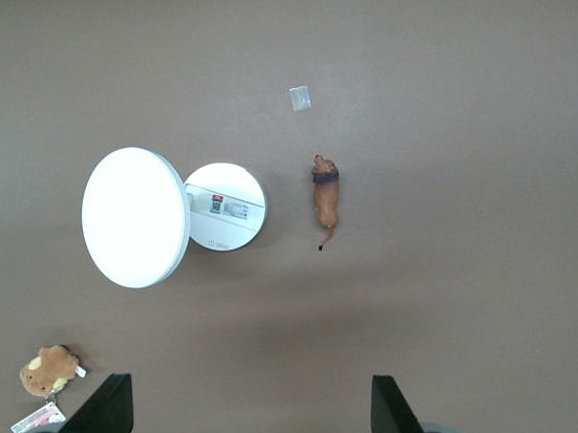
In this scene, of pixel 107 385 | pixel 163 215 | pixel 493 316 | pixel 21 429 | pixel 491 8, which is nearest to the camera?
pixel 107 385

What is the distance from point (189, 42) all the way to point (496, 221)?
48.4cm

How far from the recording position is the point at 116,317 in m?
0.59

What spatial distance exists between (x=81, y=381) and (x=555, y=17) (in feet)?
2.74

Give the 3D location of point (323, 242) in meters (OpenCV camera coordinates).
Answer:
(0.048, 0.037, 0.571)

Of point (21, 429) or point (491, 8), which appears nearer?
point (491, 8)

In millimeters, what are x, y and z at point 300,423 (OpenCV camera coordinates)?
(17, 310, 596)

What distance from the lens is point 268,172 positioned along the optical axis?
56.6cm

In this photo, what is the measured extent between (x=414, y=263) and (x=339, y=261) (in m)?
0.10

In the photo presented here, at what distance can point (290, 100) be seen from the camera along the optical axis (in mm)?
556

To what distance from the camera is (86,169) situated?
0.57 metres

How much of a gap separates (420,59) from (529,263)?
1.036 feet

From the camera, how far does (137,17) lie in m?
0.55

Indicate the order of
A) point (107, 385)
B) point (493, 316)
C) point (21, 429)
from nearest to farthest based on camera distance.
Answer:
point (107, 385), point (493, 316), point (21, 429)

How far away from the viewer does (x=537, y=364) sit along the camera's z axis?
22.61 inches

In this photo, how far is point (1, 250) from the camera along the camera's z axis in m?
0.59

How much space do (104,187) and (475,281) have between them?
1.602 feet

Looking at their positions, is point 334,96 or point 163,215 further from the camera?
point 334,96

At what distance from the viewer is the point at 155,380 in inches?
23.57

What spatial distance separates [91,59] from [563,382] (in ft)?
2.64

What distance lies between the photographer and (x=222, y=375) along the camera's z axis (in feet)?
1.95

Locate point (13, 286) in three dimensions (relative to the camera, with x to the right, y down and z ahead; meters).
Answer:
(-0.416, 0.106, 0.595)
